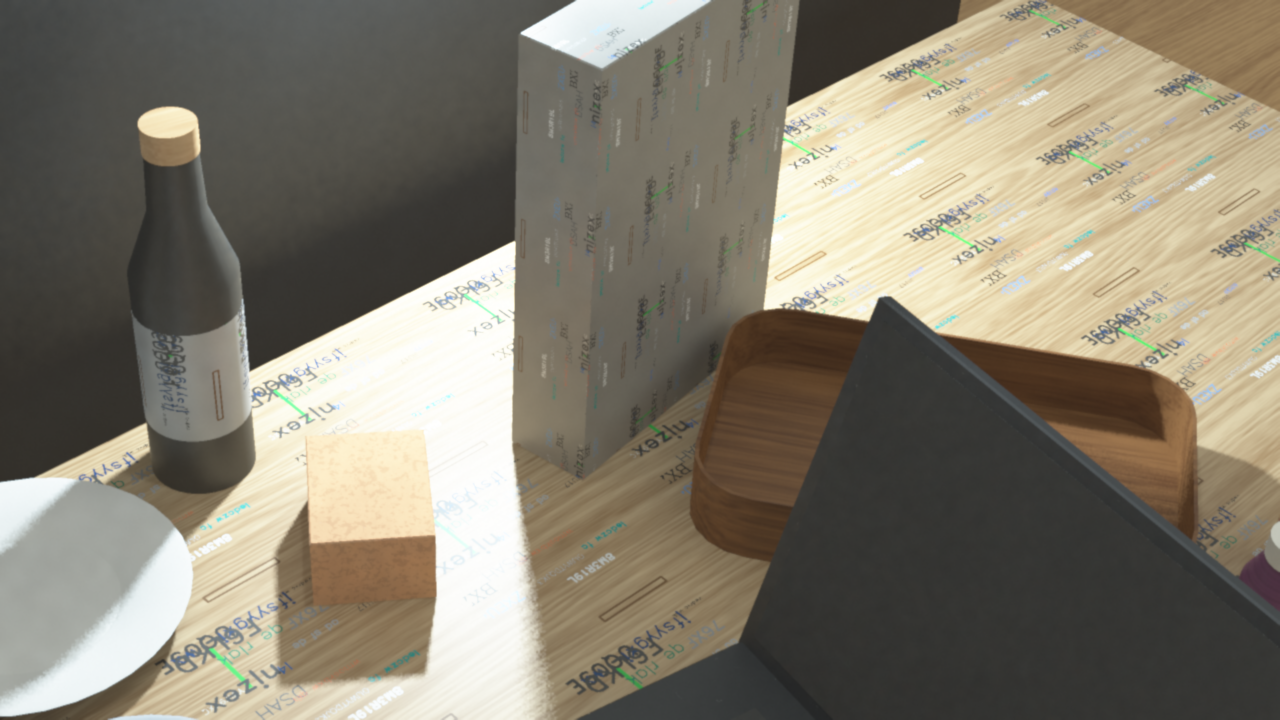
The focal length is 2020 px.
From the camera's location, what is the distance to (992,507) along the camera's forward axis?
0.93 metres

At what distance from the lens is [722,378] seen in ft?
4.03

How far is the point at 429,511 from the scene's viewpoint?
1.09 metres

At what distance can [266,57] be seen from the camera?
1226mm

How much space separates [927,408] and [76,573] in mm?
474

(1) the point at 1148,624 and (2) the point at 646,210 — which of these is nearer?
(1) the point at 1148,624

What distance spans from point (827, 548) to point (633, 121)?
0.24m

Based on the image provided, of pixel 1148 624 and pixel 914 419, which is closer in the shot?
pixel 1148 624

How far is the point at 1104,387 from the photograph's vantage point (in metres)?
1.24

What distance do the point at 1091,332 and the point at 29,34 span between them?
68.7 centimetres

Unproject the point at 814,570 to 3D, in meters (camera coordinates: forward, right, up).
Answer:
(1.028, 0.089, -0.107)

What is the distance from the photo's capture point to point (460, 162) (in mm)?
1400

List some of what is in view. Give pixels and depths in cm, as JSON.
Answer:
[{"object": "box", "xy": [639, 208], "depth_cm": 110.5}]

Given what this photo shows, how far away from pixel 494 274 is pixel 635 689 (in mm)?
374

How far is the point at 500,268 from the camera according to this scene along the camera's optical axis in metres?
1.35

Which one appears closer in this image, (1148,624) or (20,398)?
(1148,624)

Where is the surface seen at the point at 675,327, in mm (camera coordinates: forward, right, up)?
(1202, 21, 19)

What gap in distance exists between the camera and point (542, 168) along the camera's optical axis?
107.6 cm
